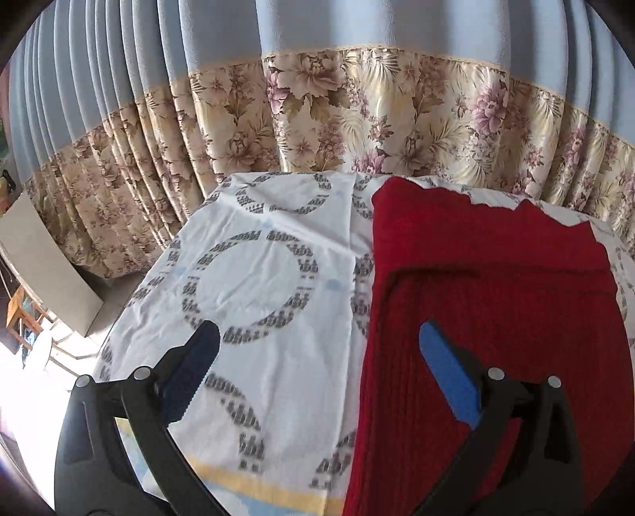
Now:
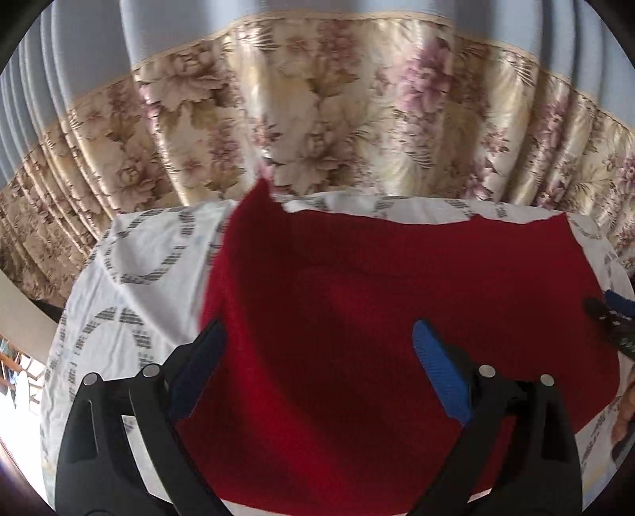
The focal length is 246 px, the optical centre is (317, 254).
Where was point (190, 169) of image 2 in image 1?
[301, 150]
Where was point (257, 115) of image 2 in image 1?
[379, 115]
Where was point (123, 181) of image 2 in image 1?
[231, 150]
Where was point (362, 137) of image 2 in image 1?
[442, 147]
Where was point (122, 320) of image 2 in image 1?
[271, 238]
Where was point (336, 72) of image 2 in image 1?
[428, 95]
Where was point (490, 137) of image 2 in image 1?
[531, 155]
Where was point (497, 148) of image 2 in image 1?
[536, 162]
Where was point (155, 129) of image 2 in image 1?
[279, 110]
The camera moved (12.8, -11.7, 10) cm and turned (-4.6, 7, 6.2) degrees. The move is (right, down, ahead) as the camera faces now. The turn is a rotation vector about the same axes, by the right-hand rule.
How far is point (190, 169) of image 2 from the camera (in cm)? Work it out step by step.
Match in image 1: (301, 150)
Lens distortion: too large to triangulate
Depth by eye ~ 44.8 cm
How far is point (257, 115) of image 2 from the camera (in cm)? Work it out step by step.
Match in image 1: (379, 115)
Lens distortion: too large to triangulate
Depth by eye ~ 31.6 cm
